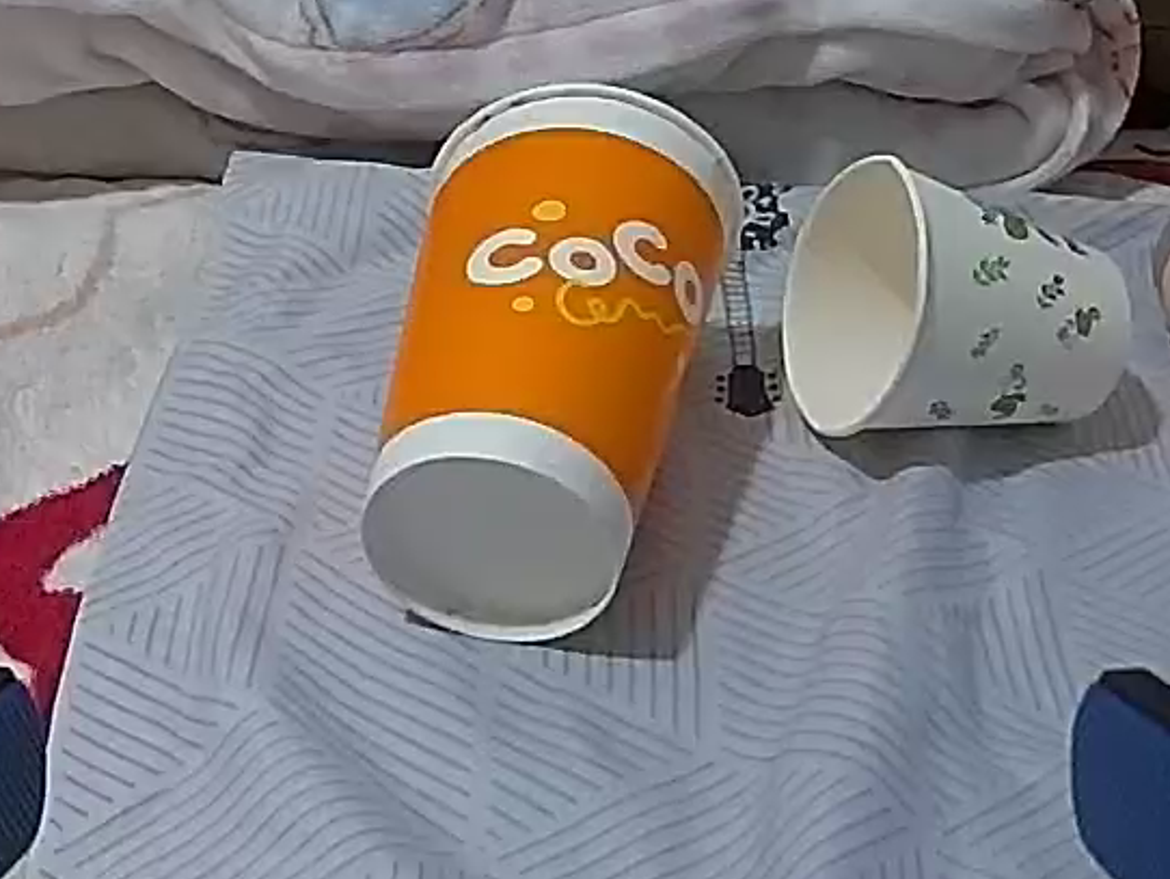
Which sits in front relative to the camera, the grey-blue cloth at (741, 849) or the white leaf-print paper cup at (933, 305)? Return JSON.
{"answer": "grey-blue cloth"}
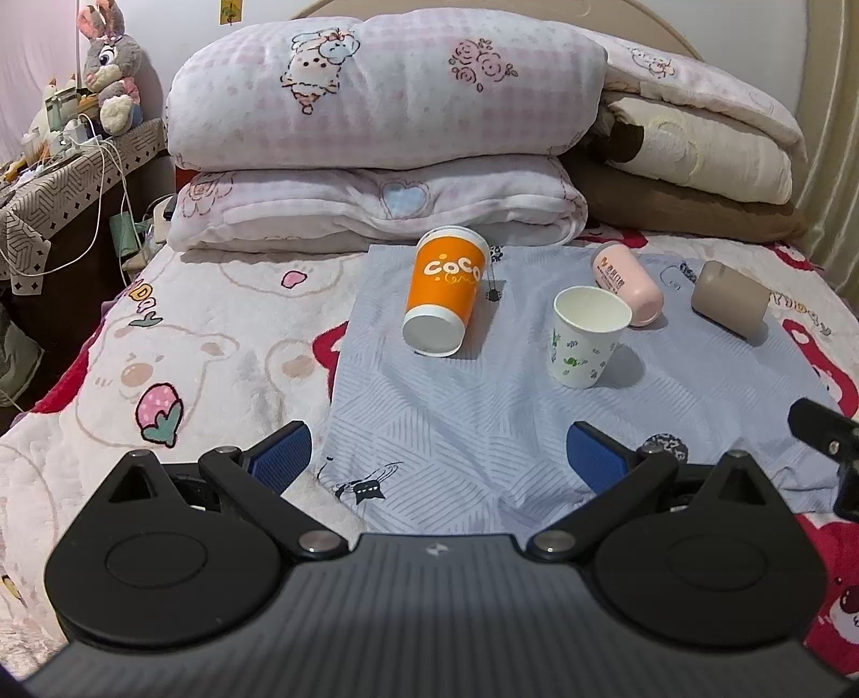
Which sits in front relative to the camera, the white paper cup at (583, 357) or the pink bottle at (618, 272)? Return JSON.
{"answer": "white paper cup"}
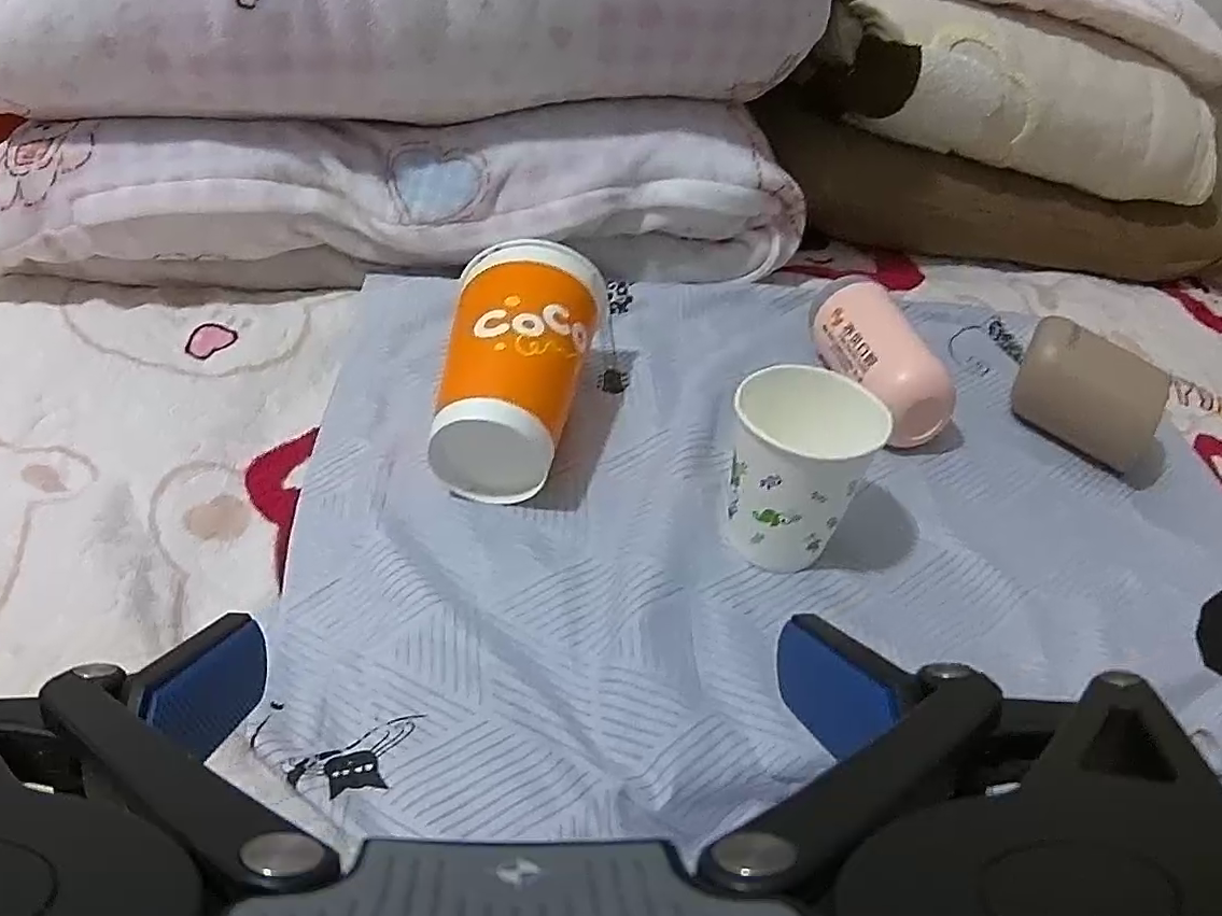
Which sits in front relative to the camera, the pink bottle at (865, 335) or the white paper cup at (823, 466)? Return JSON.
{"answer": "white paper cup"}
